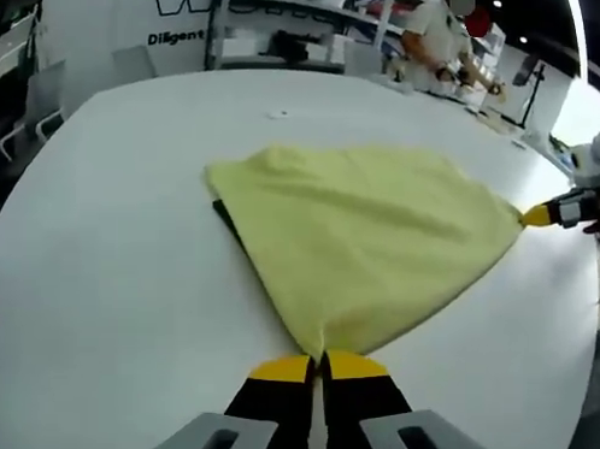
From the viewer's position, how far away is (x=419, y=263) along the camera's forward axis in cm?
17.7

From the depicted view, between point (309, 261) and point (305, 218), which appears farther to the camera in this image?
point (305, 218)

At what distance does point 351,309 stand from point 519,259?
0.797ft

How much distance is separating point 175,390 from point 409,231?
0.205m

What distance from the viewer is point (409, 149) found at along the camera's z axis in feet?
1.197

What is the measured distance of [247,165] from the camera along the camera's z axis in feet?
0.837

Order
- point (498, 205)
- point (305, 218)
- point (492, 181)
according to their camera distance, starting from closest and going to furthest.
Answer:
1. point (305, 218)
2. point (498, 205)
3. point (492, 181)

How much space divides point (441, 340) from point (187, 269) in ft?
0.588

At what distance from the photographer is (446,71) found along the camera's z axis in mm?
1112

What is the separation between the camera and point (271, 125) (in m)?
0.369

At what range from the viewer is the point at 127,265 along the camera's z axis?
15.3 cm

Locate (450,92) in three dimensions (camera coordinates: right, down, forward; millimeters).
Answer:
(950, -882, 1289)

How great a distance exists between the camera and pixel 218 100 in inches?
18.06

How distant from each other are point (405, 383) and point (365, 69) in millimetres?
2458

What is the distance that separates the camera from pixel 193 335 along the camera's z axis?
0.127 metres

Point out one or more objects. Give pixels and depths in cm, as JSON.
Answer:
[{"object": "white tabletop", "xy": [106, 289], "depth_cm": 13.5}]

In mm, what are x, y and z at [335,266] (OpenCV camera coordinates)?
(23, 27, 164)

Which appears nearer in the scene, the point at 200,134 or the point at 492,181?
the point at 200,134
